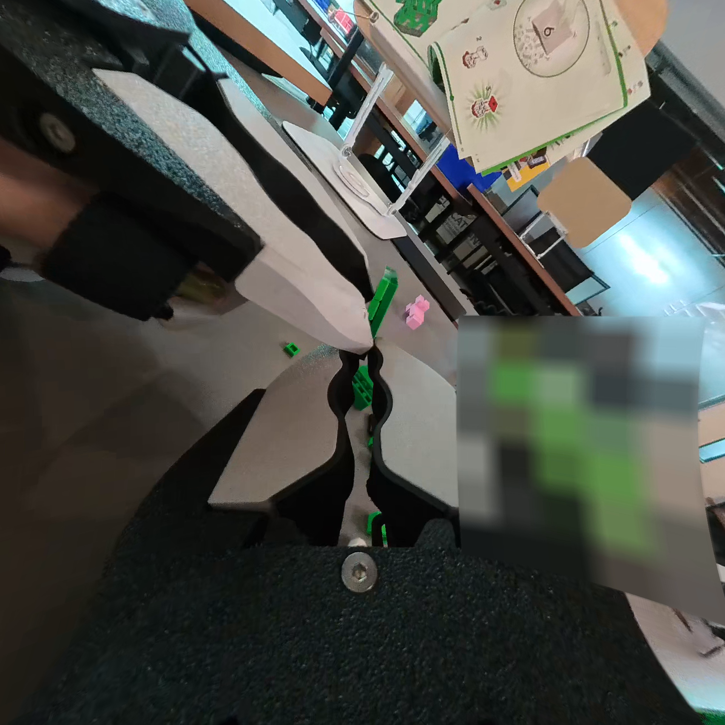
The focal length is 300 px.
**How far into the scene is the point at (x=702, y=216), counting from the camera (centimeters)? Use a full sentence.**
The distance between the lens and the point at (x=702, y=216) is 267.2 centimeters.

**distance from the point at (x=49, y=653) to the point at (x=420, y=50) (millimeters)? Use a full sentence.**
The segment joining the point at (x=49, y=653) and the point at (x=420, y=50) has a length of 589 millimeters.

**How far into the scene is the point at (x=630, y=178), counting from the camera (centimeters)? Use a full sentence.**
Along the camera's viewing axis, the point at (x=630, y=178) is 118.9 centimeters out.

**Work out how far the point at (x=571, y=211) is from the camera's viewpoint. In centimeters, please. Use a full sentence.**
The point at (x=571, y=211) appears at a camera distance of 134.8 centimeters.

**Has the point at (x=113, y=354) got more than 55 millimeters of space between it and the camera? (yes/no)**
yes

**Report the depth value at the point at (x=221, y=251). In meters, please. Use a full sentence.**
The z-distance from the camera to the point at (x=221, y=251) is 0.072 meters.

